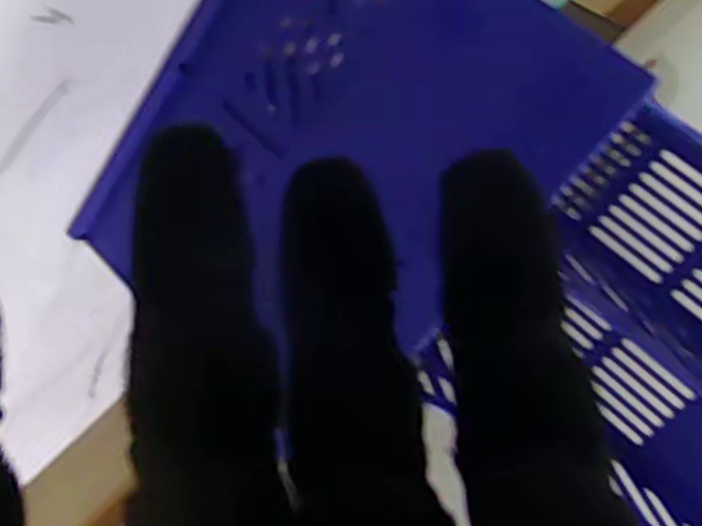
(1) Less than 10 centimetres from the camera: is that where pixel 401,211 is?
Solution: No
(2) Pixel 20,309 — depth? Tell me briefly.
Solution: Around 29.4 centimetres.
(3) I need the actual distance from pixel 441,39 to pixel 75,159, not the on-screen one. Answer in a sentence.
Solution: It comes to 12.9 centimetres.
(4) Please compute the straight-line distance between pixel 389,60 and pixel 20,309. Answer in a sentence.
Solution: It comes to 17.8 centimetres.
(5) Could you work out the distance between pixel 401,211 and pixel 32,228? Tell me briefly.
Solution: Roughly 13.4 centimetres in a straight line.
